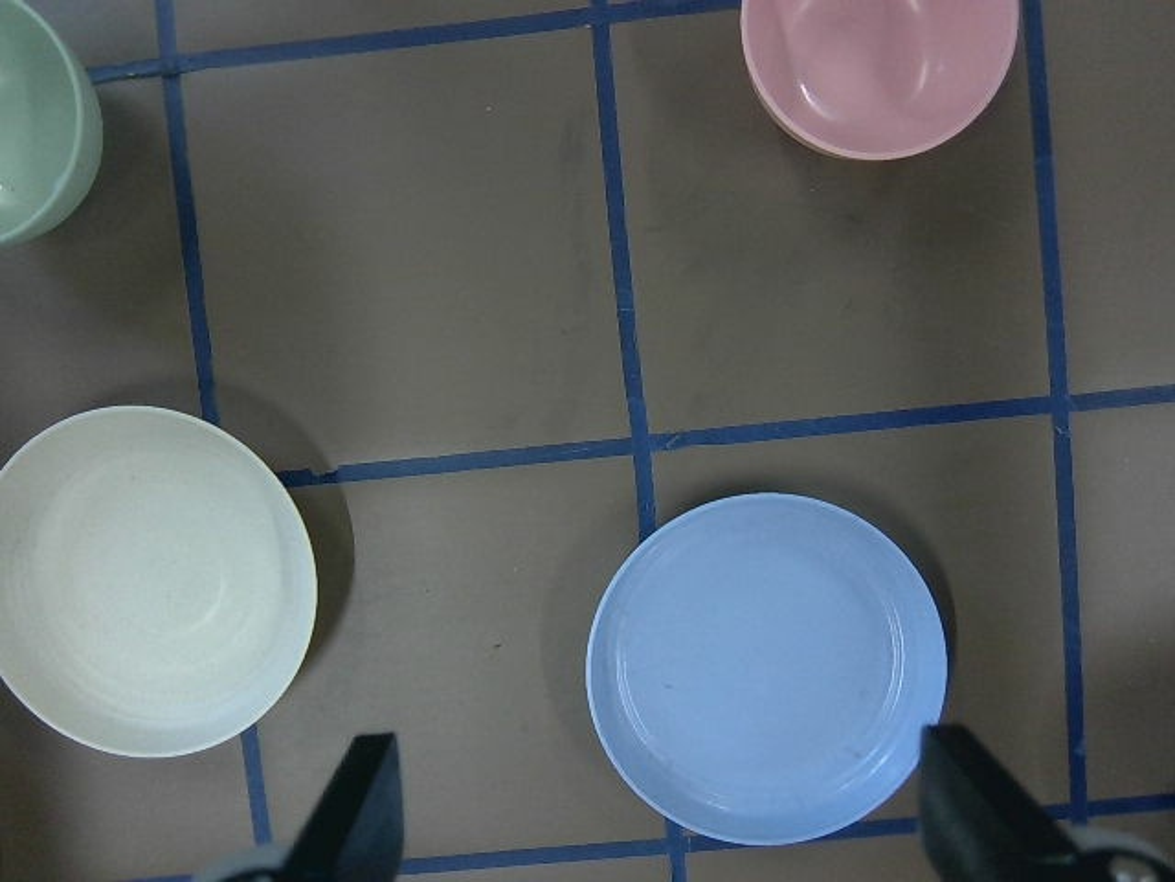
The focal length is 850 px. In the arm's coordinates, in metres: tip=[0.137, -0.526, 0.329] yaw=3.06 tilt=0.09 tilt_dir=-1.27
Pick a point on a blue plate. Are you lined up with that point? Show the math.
Blue plate: at (764, 666)
Going straight down, the gripper lands at: (633, 534)
Offset right in the image: about 0.075 m
Offset up in the image: about -0.077 m
Image right, in the arm's axes = (cos(yaw), sin(yaw)) = (cos(3.06), sin(3.06)) = (-0.997, 0.082)
Image up, in the arm's axes = (-sin(yaw), cos(yaw)) = (-0.082, -0.997)
Move = offset right * image right + offset up * image up = 0.075 * (-0.997, 0.082) + (-0.077) * (-0.082, -0.997) = (-0.068, 0.083) m
Goal = tip + move = (0.137, -0.526) + (-0.068, 0.083) = (0.069, -0.443) m
Length of the move = sqrt((-0.068)^2 + 0.083^2) = 0.107 m
Lined up (within 0.02 m)? 0.107 >= 0.02, so no
